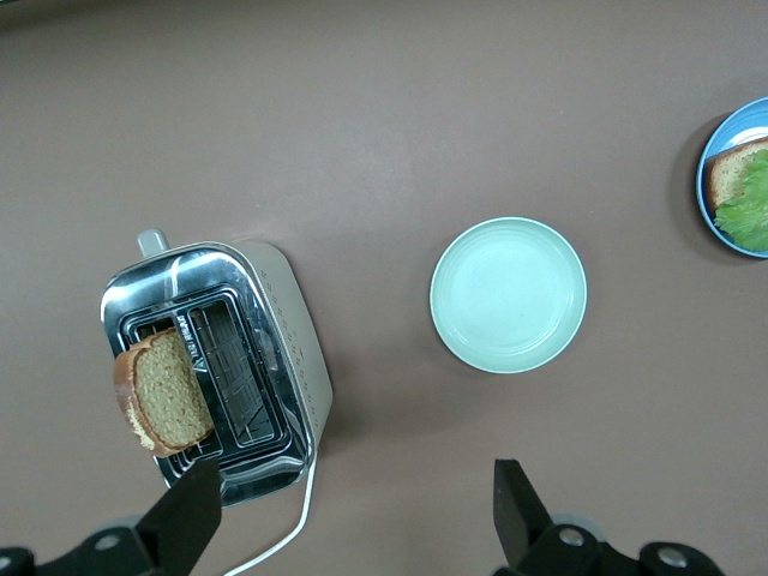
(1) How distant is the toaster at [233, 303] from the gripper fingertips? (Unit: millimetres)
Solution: 293 mm
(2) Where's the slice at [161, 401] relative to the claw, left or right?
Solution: Left
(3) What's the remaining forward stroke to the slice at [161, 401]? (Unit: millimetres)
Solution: 235 mm
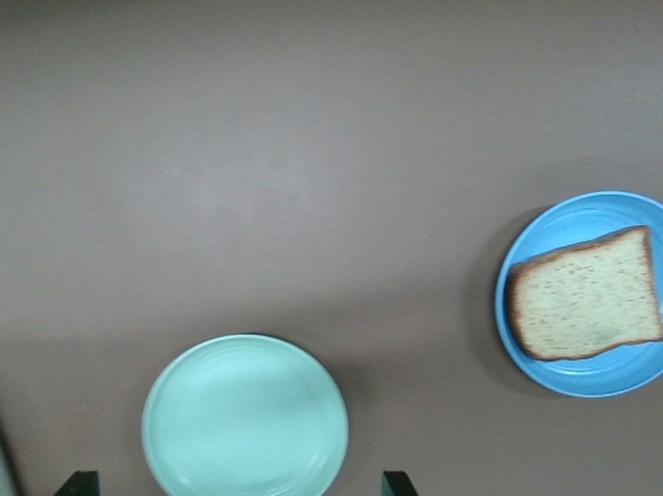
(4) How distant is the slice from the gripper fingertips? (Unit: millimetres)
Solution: 424 mm
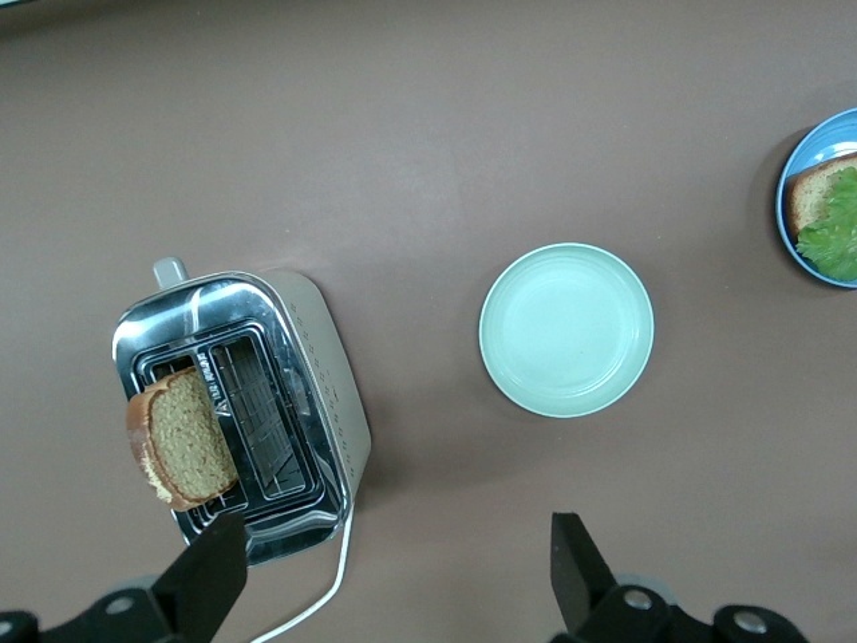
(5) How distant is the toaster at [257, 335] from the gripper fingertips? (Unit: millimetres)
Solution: 296 mm
